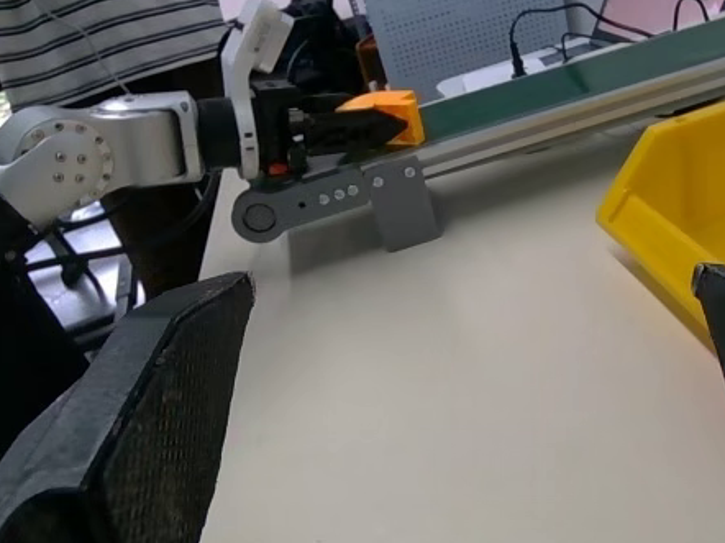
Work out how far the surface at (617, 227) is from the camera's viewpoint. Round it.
Approx. 36 centimeters.
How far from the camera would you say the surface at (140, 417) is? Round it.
Approx. 7 centimeters.
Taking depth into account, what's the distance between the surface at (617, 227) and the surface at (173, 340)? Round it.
Approx. 33 centimeters.
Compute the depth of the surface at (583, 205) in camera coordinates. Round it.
Approx. 45 centimeters.
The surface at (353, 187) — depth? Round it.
Approx. 45 centimeters.
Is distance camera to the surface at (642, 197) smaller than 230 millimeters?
No.
